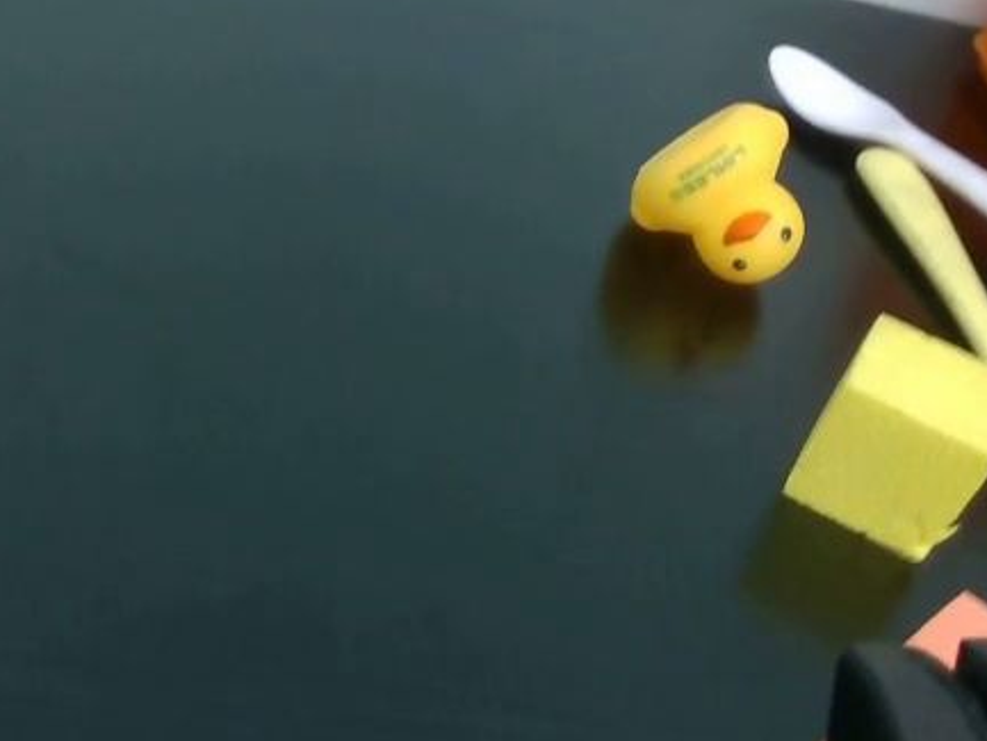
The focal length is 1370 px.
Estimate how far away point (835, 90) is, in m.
0.488
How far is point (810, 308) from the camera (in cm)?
39.4
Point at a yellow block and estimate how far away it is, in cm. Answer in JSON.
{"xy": [908, 436], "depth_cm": 30.6}
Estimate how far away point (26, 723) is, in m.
0.237
